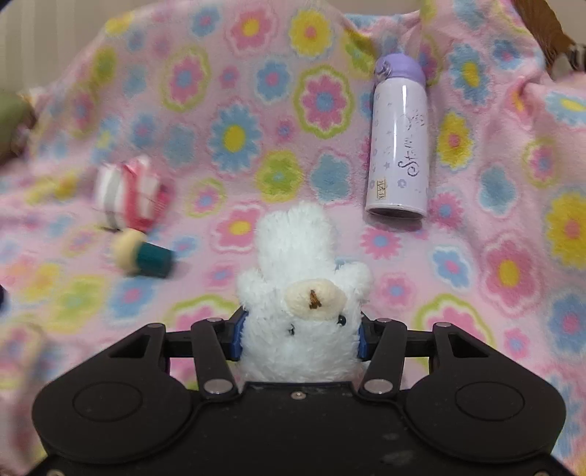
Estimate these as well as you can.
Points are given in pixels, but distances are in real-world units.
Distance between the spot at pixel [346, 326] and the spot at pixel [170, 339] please Looks like 6.5 cm.
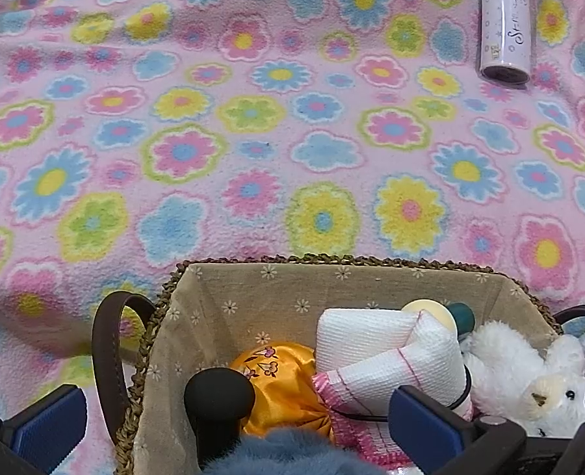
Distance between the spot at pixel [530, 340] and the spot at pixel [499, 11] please Looks like 41.9 cm.
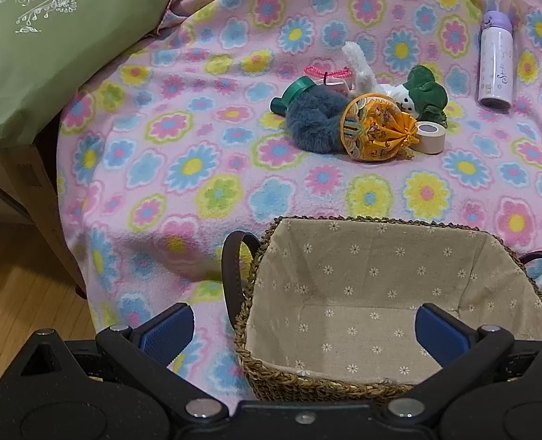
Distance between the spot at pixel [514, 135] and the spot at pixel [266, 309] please Looks like 45.9 cm.
